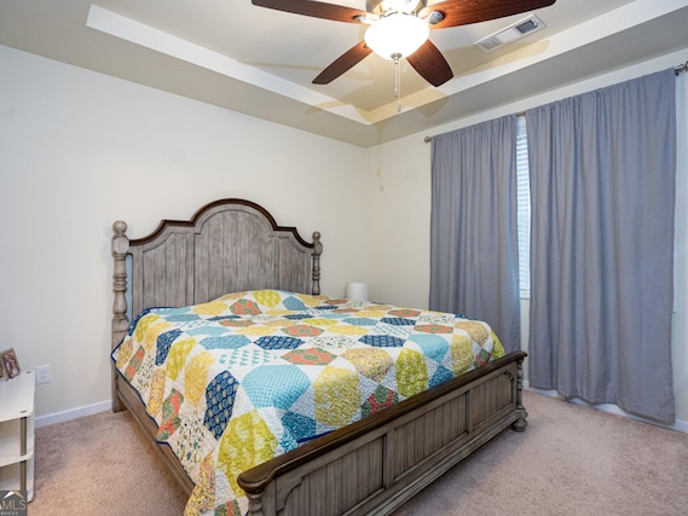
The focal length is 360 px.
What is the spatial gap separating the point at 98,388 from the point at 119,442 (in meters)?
0.64

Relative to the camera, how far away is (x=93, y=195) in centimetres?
263

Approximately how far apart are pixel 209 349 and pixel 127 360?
111 centimetres

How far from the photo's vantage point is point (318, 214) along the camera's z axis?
406cm

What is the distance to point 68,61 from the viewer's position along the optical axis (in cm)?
249

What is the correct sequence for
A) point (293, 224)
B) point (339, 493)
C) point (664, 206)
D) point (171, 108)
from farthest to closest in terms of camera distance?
point (293, 224) → point (171, 108) → point (664, 206) → point (339, 493)

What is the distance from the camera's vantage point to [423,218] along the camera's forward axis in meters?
3.96

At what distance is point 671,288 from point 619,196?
69 centimetres

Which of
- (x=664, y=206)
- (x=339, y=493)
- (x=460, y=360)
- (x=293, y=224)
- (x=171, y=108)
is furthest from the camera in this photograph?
(x=293, y=224)

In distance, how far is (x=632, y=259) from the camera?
8.43 feet

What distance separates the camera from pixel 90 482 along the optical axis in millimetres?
1852

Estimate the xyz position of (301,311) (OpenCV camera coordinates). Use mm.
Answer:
(-354, 441, 3023)

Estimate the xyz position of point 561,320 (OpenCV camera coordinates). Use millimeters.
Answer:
(1698, 490, 2883)

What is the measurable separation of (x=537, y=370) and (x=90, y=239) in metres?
3.63

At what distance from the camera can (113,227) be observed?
2.66 meters

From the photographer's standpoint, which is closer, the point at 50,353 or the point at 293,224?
the point at 50,353

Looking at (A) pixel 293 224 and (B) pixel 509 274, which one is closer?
(B) pixel 509 274

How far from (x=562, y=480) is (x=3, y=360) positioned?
3.25m

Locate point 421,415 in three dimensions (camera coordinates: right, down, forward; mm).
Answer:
(361, 736, 1716)

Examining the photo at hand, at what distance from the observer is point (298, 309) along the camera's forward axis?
3.10 metres

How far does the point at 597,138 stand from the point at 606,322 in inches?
53.4

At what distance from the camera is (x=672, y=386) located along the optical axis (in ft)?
8.07
